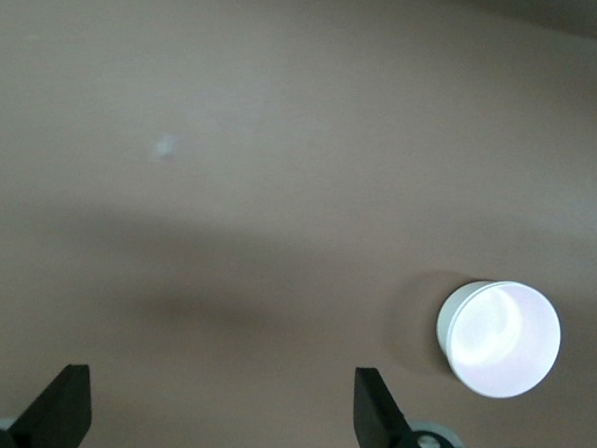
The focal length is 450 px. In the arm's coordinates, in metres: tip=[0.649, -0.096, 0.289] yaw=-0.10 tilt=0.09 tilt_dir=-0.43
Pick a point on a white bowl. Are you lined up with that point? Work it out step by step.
White bowl: at (447, 323)
Where the gripper would land: (217, 232)
Error right in the picture ≈ 0.240 m
Error up in the picture ≈ -0.101 m
Picture right, in the arm's axes = (cos(yaw), sin(yaw)) = (cos(-0.10), sin(-0.10)) = (0.995, -0.100)
Picture up, in the arm's axes = (-sin(yaw), cos(yaw)) = (0.100, 0.995)
Move = error right · picture right + error up · picture up = 0.240 · (0.995, -0.100) + (-0.101) · (0.100, 0.995) = (0.229, -0.124) m
New position = tip + move = (0.649, -0.096) + (0.229, -0.124) = (0.878, -0.220) m
Distance to move = √(0.229² + (-0.124)²) = 0.260 m
Lined up (within 0.02 m)? 0.260 ≥ 0.02, so no
